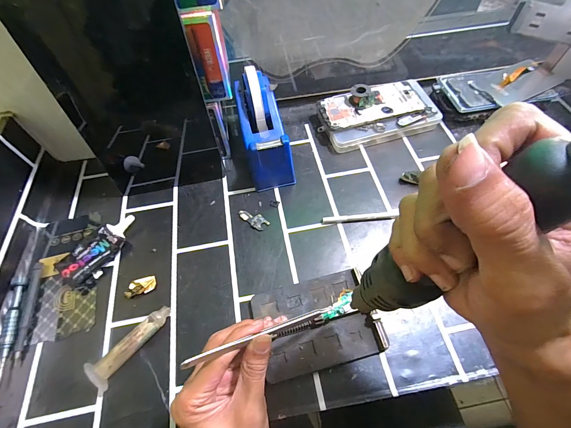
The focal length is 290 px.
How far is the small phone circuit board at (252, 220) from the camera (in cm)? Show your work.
Endpoints: (239, 210), (263, 229)
Physical span: about 4.1 cm
Span in pixels = sqrt((263 - 239)^2 + (229 - 210)^2) = 31 px
Distance from the camera = focal length * physical span / span in pixels = 290 * 4.1 / 31 = 38.4 cm
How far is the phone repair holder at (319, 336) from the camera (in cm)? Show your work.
Endpoints: (267, 371), (388, 336)
Physical span: about 13.2 cm
Span in pixels = sqrt((388 - 267)^2 + (371 - 336)^2) = 126 px
Distance from the camera = focal length * physical span / span in pixels = 290 * 13.2 / 126 = 30.4 cm
